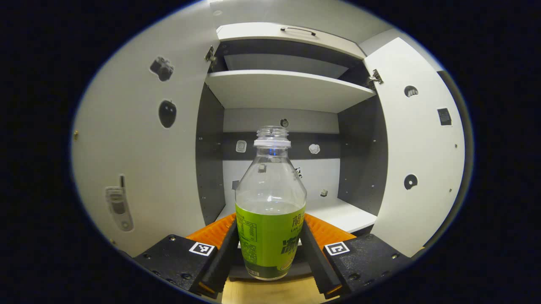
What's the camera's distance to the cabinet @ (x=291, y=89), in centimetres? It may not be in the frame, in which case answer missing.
Estimated at 34.4 cm.
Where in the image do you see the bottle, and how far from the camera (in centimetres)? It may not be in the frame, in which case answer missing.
(x=271, y=219), 8.6 cm
